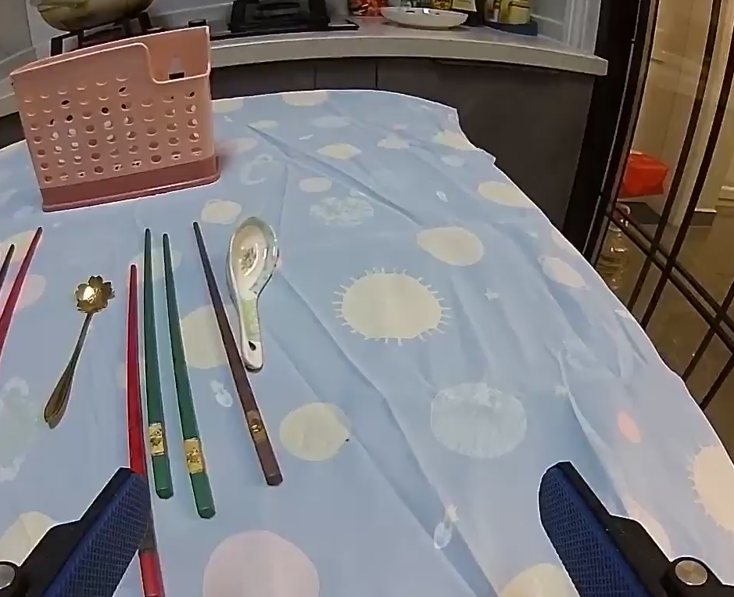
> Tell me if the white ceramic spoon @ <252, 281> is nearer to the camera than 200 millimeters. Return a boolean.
false
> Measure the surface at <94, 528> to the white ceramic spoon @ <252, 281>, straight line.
roughly 234 millimeters
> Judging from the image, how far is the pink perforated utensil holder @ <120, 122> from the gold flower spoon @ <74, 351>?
roughly 224 millimeters
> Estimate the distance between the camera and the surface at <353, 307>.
roughly 293 millimeters
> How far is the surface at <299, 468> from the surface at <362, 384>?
roughly 58 millimeters
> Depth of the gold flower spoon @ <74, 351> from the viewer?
roughly 254 millimeters
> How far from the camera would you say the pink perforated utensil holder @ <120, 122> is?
roughly 369 millimeters
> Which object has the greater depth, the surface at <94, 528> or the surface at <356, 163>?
the surface at <356, 163>
